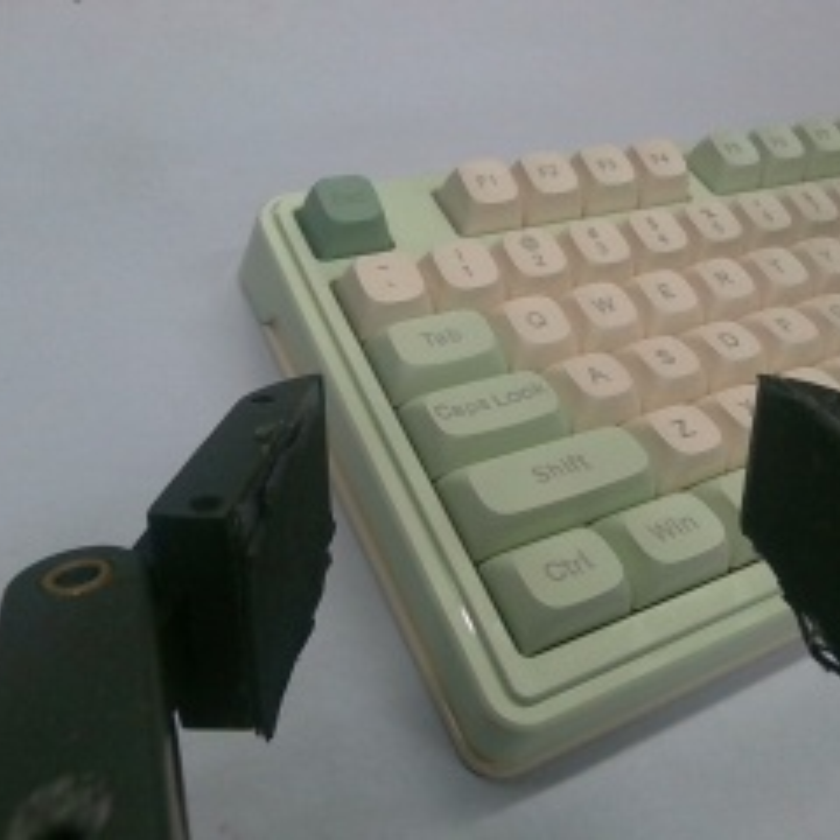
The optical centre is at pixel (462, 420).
What would the coordinates of the Shift key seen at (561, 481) be in the camera's reference frame (x right, y down, z forward), in centimeters? (1.9, 1.1, 14.2)
